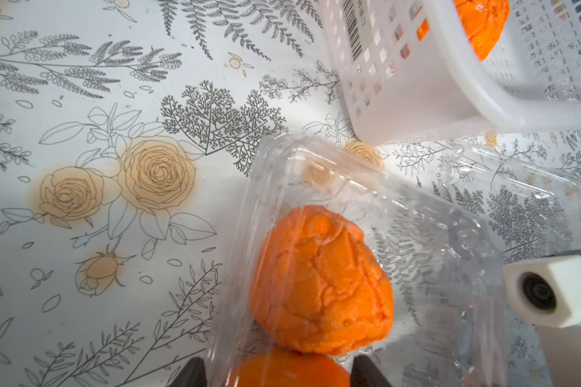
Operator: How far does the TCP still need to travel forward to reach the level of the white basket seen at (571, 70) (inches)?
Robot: Roughly 10.4 inches ahead of the tips.
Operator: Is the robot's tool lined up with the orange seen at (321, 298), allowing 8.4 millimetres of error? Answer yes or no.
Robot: no
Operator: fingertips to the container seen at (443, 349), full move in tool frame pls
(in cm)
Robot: In the end effector's own frame, reaching the container seen at (443, 349) takes a move of 12.2 centimetres to the right, 8.5 centimetres down and 7.4 centimetres forward.
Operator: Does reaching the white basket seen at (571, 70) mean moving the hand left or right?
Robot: Pretty sure it's right.
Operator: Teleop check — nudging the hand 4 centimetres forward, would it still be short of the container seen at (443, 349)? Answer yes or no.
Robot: yes
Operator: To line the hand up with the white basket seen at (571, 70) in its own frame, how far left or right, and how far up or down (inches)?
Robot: Move the gripper 12.5 inches to the right and 3.3 inches up.
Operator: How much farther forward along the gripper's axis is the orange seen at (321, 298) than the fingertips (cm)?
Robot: Looks like 2.9 centimetres.
